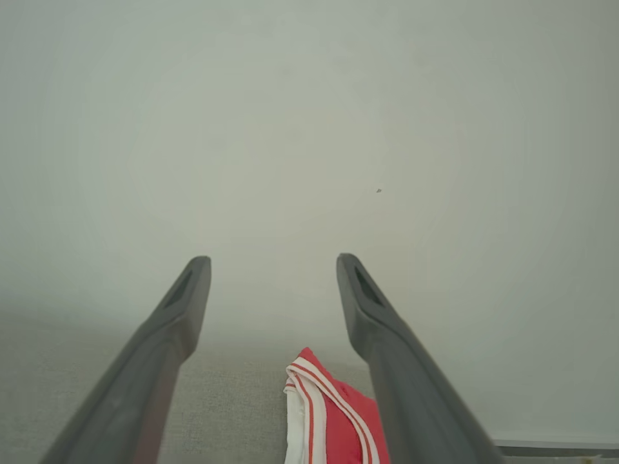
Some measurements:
Tell me which of point (442, 187) and point (233, 370) is more distant from the lens.

It would be point (442, 187).

Between point (614, 67) and point (42, 238), how far is it?

They're about 0.784 meters apart.

How far does the camera sit from point (314, 213)?

The camera is 0.445 meters from point (314, 213).

So how far is point (31, 167) from point (442, 187)?

Roughly 0.547 meters.

Give me the range from the camera to point (614, 67).

The depth is 0.411 meters.

how far away is point (314, 213) from point (233, 370)

Roughly 0.230 meters.

Range to point (42, 238)?

Its depth is about 0.412 meters.

